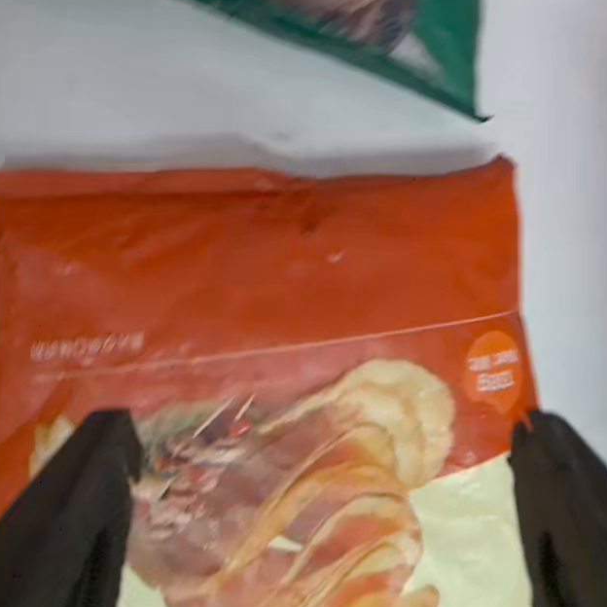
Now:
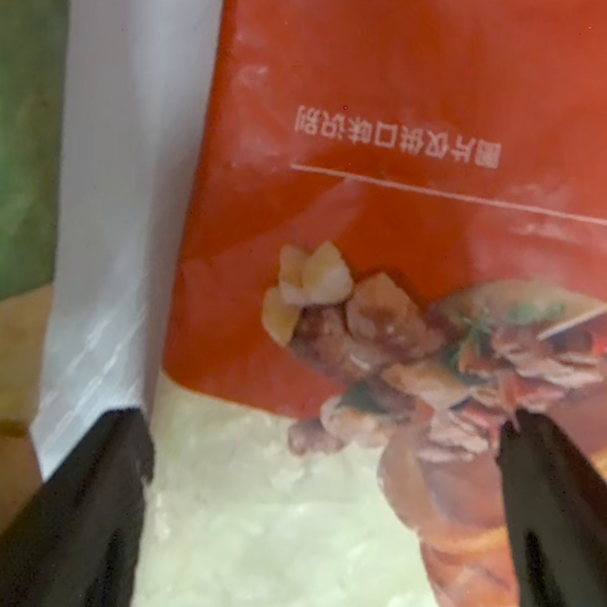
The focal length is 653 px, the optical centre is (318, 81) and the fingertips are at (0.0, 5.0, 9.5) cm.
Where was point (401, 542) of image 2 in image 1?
[151, 602]
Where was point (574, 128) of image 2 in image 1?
[182, 313]
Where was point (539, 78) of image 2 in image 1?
[158, 293]
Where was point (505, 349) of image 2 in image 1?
[177, 449]
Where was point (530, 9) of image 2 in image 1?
[147, 259]
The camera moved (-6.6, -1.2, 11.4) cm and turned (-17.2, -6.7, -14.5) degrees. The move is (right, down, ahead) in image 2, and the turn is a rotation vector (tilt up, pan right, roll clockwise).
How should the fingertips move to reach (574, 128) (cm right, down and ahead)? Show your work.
In image 1: (182, 313)
Lens distortion: small
With the camera's turn undone = (182, 313) rotated by (17.2, 6.7, 14.5) degrees = (239, 79)
Parallax in x = 239 - 574 = -335 px
Pixels from centre = 239 - 318 = -79 px
Depth = (focal length * move right - pixels from centre * move ahead) / parallax = (653 * (-6.6) - (-79) * 11.4) / (-335) = (-4309.8 - (-900.6)) / (-335) = -3409.2 / (-335) = 10.2 cm
Right of the camera = (x - centre x) * depth / focal length = (574 - 318) * 10.2 / 653 = 4.0 cm
Down from the camera = (y - centre y) * depth / focal length = (128 - 81) * 10.2 / 653 = 0.7 cm
From the fingertips = (right, down, depth) - fingertips = (4.0, 0.7, 10.2) - (0.0, 5.0, 9.5) = (4.0, -4.3, 0.7) cm
Between the fingers? no
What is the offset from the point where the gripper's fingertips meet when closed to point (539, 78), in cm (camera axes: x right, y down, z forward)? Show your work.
In image 1: (158, 293)
Lens distortion: small
With the camera's turn undone = (158, 293) rotated by (17.2, 6.7, 14.5) degrees = (221, 55)
Parallax in x = 221 - 539 = -318 px
Pixels from centre = 221 - 318 = -97 px
Depth = (focal length * move right - pixels from centre * move ahead) / parallax = (653 * (-6.6) - (-97) * 11.4) / (-318) = (-4309.8 - (-1105.8)) / (-318) = -3204 / (-318) = 10.1 cm
Right of the camera = (x - centre x) * depth / focal length = (539 - 318) * 10.1 / 653 = 3.4 cm
Down from the camera = (y - centre y) * depth / focal length = (78 - 81) * 10.1 / 653 = 0.0 cm
From the fingertips = (right, down, depth) - fingertips = (3.4, 0.0, 10.1) - (0.0, 5.0, 9.5) = (3.4, -5.0, 0.6) cm
Between the fingers? no
